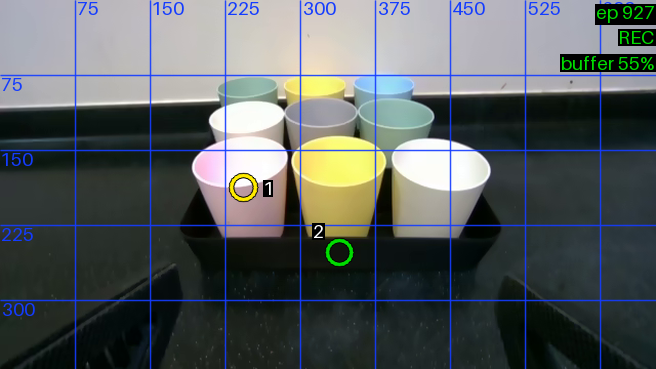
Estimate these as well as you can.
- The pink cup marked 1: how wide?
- 7 cm
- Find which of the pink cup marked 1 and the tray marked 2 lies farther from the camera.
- the tray
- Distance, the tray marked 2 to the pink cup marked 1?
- 10 cm
